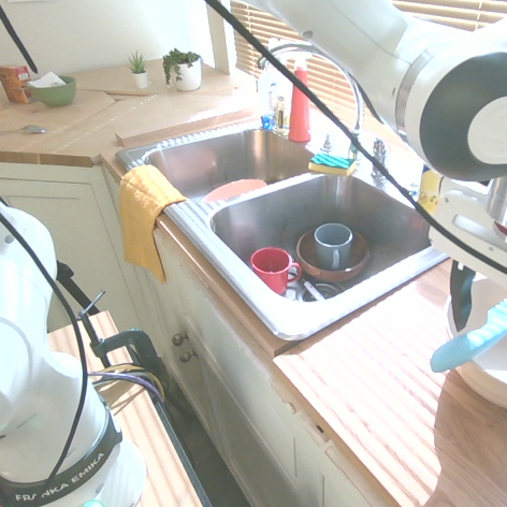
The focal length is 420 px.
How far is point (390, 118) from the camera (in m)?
0.33
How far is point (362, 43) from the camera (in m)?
0.34
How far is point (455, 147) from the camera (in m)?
0.27
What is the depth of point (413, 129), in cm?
28.6
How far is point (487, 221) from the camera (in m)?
0.40
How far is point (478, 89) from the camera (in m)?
0.25
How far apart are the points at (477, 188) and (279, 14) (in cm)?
23.9
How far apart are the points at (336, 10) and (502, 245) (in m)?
0.25
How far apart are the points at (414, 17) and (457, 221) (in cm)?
19.3
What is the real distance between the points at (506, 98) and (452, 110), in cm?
3.1
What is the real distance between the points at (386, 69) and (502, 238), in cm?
18.9
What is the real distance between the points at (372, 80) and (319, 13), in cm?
6.7
